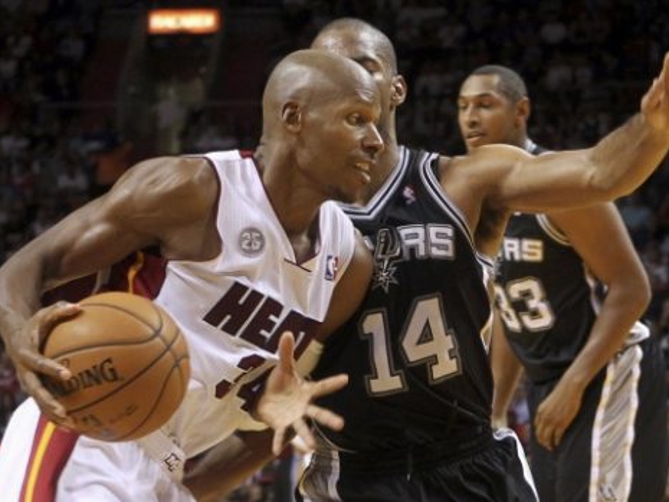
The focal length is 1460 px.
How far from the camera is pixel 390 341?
4230 mm

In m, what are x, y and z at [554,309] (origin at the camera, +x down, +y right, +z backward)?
(0.23, 0.86, -5.70)

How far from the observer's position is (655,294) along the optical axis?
48.8ft

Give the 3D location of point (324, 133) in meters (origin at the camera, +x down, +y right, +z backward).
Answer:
(-0.31, -0.03, -3.90)

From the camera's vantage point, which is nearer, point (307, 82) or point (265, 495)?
point (307, 82)

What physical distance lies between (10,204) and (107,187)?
1.35m

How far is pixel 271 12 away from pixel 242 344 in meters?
19.5

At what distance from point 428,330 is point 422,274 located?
16cm

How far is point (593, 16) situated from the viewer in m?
20.6

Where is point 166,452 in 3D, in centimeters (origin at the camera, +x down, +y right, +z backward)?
(53, -44, -386)

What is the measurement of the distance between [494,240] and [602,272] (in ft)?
3.78

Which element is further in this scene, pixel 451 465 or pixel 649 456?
pixel 649 456

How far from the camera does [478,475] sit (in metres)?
4.31

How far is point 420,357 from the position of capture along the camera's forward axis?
424cm

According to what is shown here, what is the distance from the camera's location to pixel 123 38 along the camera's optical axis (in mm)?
22780

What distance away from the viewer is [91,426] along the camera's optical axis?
11.0 feet

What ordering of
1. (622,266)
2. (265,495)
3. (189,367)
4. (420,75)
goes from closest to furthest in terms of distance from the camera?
1. (189,367)
2. (622,266)
3. (265,495)
4. (420,75)

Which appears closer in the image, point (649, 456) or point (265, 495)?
point (649, 456)

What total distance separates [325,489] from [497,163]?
1.11m

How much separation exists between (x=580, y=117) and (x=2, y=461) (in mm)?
15672

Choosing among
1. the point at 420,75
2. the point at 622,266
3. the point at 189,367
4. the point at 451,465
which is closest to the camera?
the point at 189,367

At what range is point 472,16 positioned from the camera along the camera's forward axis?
69.4 ft

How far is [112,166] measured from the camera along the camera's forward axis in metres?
19.3
